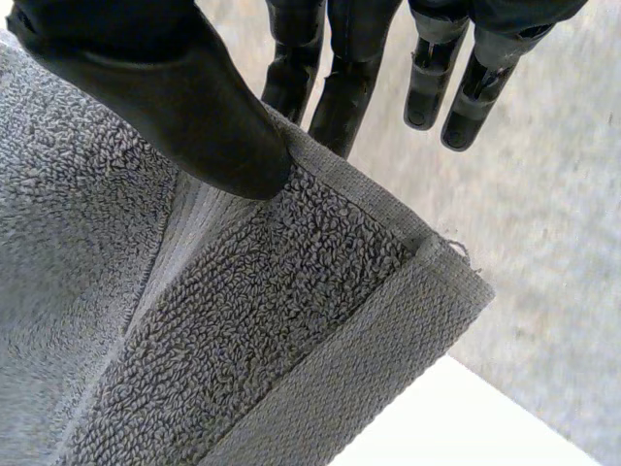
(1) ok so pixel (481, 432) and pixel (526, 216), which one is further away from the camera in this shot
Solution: Pixel (526, 216)
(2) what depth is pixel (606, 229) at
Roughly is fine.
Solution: 22 inches
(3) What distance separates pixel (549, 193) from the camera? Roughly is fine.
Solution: 23 inches
